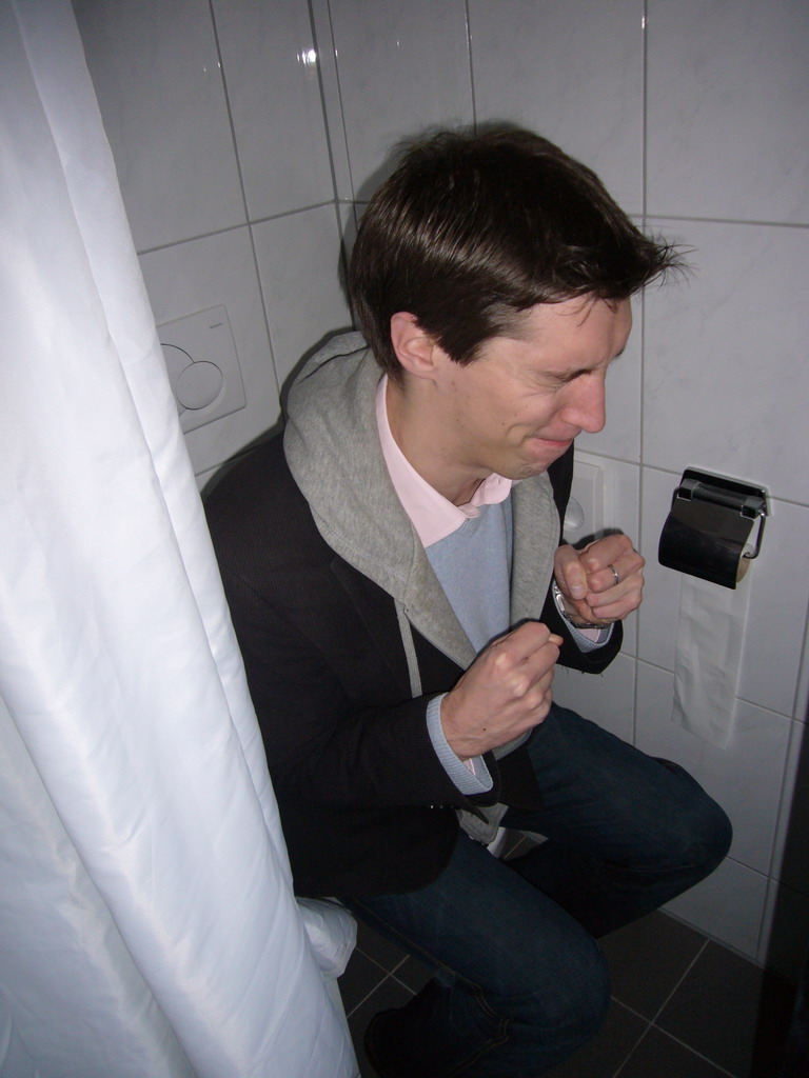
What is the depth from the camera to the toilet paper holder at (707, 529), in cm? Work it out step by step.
Edges: (729, 477), (698, 579)
Actual size across the view ≈ 14.8 cm
Size in the image = √((729 - 698)² + (579 - 477)²) = 107 px
Focal length ≈ 800 px
Depth = focal length × actual size / size in the image = 800 × 14.8 / 107 = 110.7 cm
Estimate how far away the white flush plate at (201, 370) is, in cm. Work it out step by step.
Edges: (190, 314), (216, 420)
Actual size across the view ≈ 18.2 cm
Size in the image = √((216 - 190)² + (420 - 314)²) = 109 px
Depth = focal length × actual size / size in the image = 800 × 18.2 / 109 = 133.6 cm
